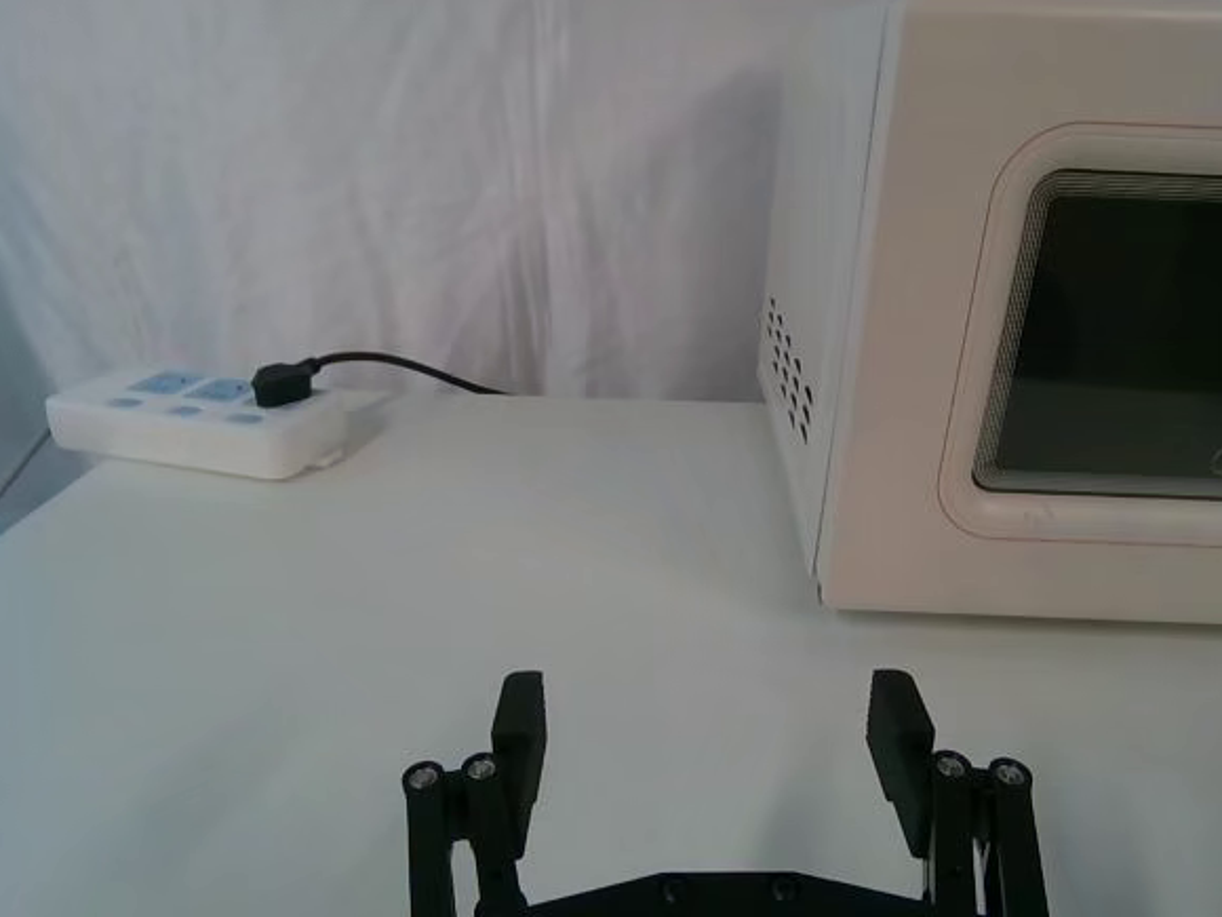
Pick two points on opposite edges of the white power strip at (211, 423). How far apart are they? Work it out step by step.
Actual span ≈ 17.9 cm
Opposite edges: (47, 401), (343, 441)
Span in the image = √((343 − 47)² + (441 − 401)²) = 299 px
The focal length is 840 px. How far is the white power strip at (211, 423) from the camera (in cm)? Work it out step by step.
Distance from the camera = focal length × actual span / span in the image = 840 × 17.9 / 299 = 50.3 cm
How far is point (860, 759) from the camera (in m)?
0.296
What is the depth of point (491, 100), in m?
0.607
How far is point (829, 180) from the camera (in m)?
0.374
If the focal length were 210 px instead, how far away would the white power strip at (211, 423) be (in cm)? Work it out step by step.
Distance from the camera = focal length × actual span / span in the image = 210 × 17.9 / 299 = 12.6 cm
